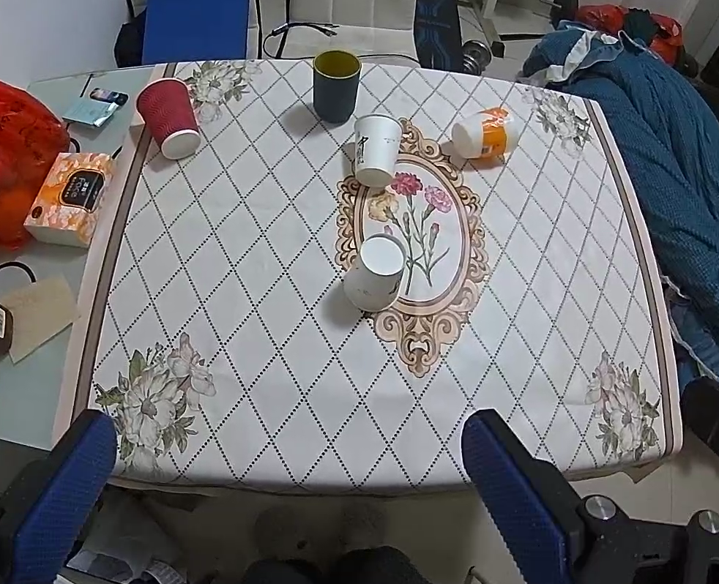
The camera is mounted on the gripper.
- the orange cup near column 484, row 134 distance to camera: 642 mm
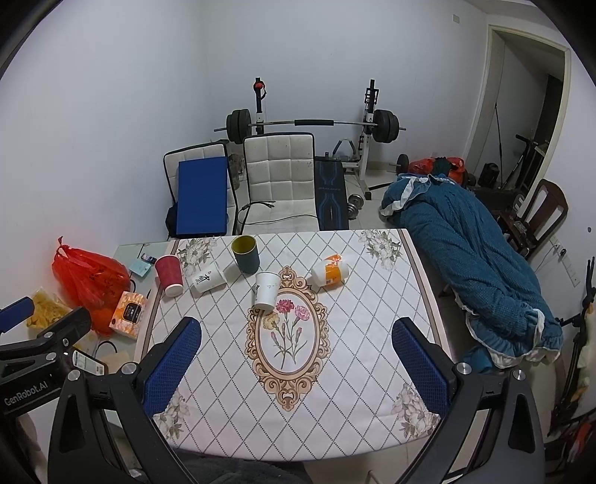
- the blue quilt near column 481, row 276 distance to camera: 1002 mm
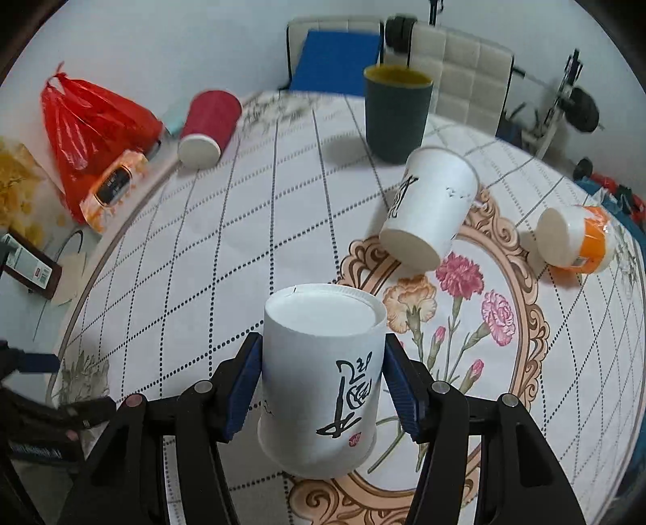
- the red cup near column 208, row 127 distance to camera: 278 mm
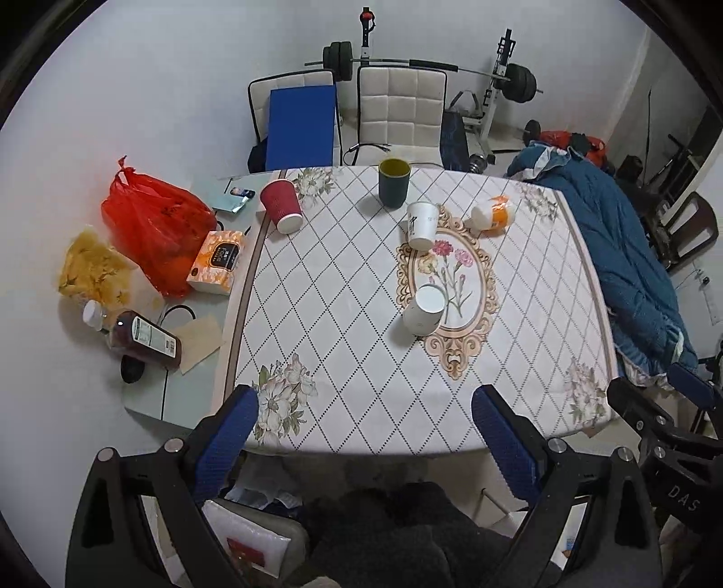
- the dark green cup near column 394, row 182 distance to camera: 556 mm
